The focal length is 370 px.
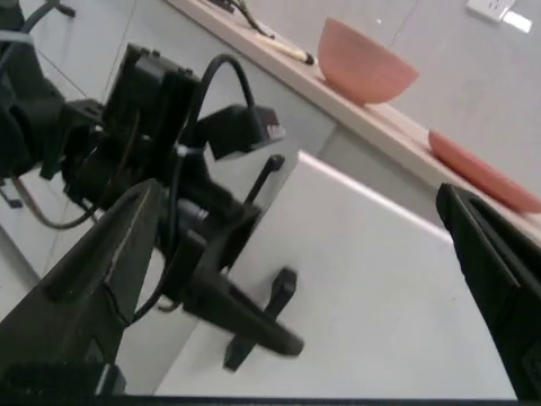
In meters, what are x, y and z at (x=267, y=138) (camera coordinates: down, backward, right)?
(-0.039, -0.222, -0.002)

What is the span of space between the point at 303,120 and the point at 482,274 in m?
0.38

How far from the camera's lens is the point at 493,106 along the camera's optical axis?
33.18 inches

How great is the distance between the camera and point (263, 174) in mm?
474

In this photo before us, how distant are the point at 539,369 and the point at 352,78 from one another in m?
0.44

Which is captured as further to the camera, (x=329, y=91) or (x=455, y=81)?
(x=455, y=81)

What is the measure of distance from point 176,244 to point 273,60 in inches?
12.25

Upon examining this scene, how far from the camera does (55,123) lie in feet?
0.84

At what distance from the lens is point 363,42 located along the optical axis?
439 mm

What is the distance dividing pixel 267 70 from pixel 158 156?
0.27 metres

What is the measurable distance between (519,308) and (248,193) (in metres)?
0.44

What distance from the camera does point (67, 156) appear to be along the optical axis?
258 mm

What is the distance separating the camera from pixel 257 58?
1.520 feet

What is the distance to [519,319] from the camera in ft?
0.27

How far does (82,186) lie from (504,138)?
0.91m

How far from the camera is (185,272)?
22.4 centimetres

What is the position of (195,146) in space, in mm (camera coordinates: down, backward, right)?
(-36, -235, -48)

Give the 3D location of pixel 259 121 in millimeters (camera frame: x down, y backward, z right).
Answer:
(-49, -219, -6)

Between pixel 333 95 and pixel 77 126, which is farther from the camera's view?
pixel 333 95

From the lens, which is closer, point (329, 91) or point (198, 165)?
point (198, 165)

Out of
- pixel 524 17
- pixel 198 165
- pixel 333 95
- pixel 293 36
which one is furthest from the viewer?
pixel 293 36

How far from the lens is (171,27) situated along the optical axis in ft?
1.79

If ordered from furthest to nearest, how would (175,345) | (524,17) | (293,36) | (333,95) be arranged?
(293,36), (524,17), (175,345), (333,95)
